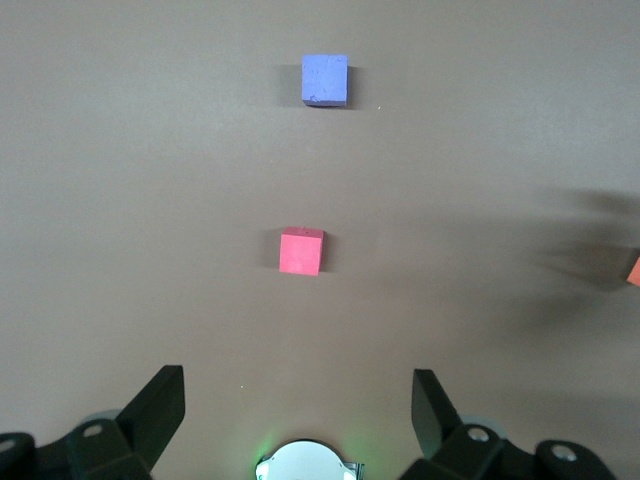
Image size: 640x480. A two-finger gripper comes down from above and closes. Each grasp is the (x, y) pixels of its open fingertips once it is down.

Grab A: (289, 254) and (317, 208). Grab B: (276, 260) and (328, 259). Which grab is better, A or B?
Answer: B

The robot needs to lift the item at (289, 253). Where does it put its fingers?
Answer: [[276, 247], [328, 252]]

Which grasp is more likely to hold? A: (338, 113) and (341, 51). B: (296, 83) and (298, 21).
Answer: A

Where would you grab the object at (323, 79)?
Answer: [[297, 81], [353, 83]]

